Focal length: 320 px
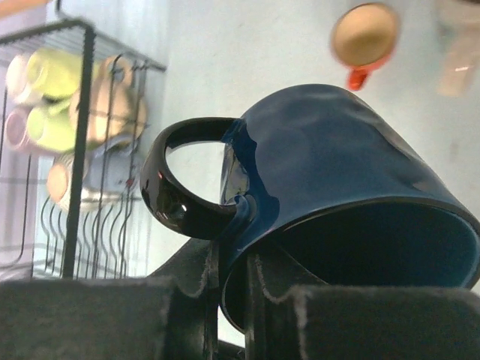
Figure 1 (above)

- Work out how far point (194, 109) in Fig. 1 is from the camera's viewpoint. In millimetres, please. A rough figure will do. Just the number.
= 501
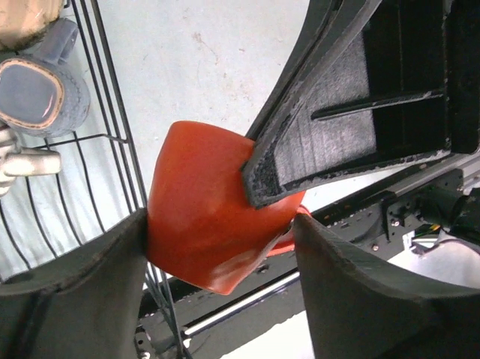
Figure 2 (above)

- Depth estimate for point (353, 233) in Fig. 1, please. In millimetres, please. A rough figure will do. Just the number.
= 157
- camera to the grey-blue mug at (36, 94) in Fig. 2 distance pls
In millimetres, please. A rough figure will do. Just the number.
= 210
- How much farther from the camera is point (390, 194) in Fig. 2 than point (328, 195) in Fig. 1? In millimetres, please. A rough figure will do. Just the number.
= 451
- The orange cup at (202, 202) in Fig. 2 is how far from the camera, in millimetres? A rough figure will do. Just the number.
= 111
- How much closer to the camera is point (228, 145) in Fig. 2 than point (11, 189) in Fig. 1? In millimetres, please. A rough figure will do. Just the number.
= 639
